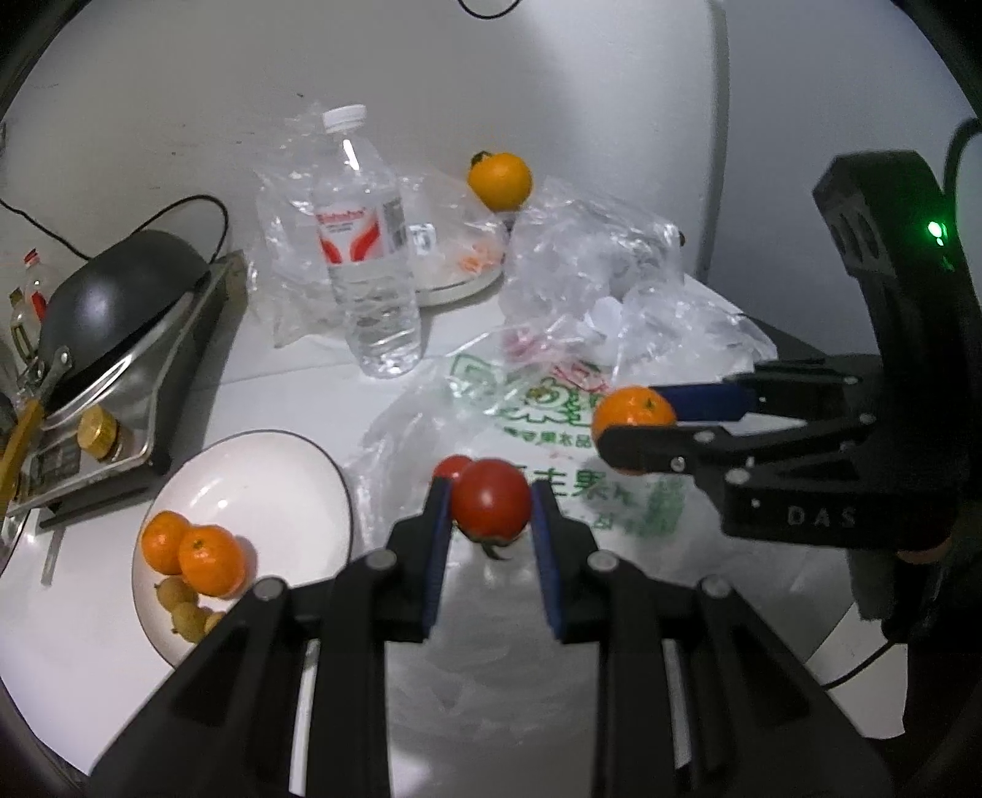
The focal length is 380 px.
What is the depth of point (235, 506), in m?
0.215
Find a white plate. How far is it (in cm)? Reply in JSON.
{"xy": [258, 479], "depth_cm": 22.9}
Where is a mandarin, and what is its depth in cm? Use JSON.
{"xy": [633, 409], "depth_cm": 15.3}
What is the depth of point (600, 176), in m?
0.609
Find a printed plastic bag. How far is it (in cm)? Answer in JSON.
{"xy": [553, 455], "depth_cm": 25.0}
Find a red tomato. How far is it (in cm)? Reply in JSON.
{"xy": [491, 507], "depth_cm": 10.5}
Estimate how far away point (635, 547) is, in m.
0.193
